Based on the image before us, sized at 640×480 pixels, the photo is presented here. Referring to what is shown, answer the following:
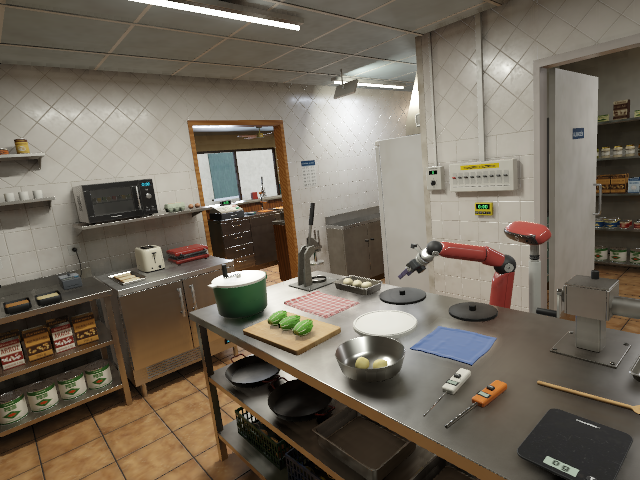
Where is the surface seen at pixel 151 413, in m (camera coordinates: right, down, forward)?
(-1.174, 1.209, 2.729)

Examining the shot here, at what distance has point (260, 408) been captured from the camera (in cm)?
176.5

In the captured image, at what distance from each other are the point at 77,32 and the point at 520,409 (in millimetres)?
2937

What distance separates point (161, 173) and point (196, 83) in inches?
36.27

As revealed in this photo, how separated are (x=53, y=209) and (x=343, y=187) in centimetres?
311.2

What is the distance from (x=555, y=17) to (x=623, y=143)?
2.987 metres

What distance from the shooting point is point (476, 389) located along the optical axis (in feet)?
3.706

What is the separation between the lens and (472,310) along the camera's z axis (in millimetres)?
1654

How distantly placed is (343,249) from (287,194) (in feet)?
3.071

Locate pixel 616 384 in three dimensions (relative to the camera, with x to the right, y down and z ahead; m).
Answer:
(0.821, 0.400, 1.084)

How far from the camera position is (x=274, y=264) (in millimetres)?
6672

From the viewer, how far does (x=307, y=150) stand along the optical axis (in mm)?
4582

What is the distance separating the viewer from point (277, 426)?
5.338 ft

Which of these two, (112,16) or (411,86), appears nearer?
(112,16)

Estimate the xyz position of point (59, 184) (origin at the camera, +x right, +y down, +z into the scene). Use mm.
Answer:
(-2011, -429, 3023)

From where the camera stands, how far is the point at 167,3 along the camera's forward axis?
1.971m

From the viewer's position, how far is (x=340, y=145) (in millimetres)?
4921

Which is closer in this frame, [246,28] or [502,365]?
[502,365]

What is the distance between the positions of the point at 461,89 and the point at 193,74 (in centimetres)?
233.6

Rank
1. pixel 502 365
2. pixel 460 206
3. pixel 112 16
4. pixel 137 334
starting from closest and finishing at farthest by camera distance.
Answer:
pixel 502 365
pixel 112 16
pixel 137 334
pixel 460 206

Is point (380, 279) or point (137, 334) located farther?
point (380, 279)

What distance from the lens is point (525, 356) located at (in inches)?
50.31

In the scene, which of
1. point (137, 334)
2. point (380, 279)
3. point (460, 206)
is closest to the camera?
point (137, 334)
